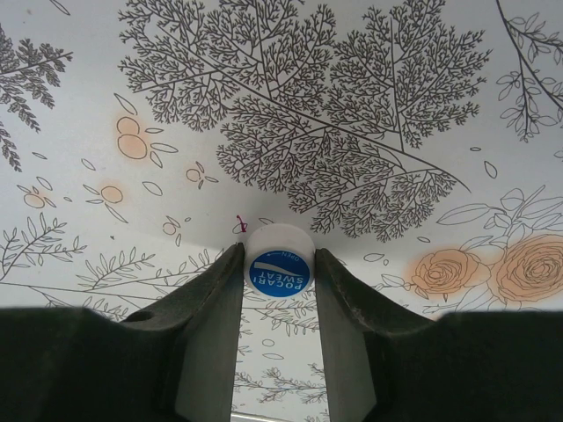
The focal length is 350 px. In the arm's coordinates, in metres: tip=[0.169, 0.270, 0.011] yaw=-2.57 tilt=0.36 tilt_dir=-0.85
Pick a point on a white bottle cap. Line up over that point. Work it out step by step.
White bottle cap: at (278, 260)
Going straight down, the gripper lands at: (279, 254)
Offset right in the picture ≈ 0.000 m
Offset up in the picture ≈ 0.004 m
Picture right, in the arm's axes = (cos(yaw), sin(yaw)) = (cos(-2.57), sin(-2.57)) = (-0.841, -0.541)
Picture up, in the arm's axes = (-sin(yaw), cos(yaw)) = (0.541, -0.841)
Move = offset right · picture right + offset up · picture up = 0.000 · (-0.841, -0.541) + 0.004 · (0.541, -0.841) = (0.002, -0.003) m
Target = tip + move = (0.169, 0.270) + (0.002, -0.003) = (0.171, 0.267) m
Length of the move = √(0.002² + (-0.003)²) = 0.004 m
Lined up before the move (within 0.02 m)? 0.004 < 0.02, so yes
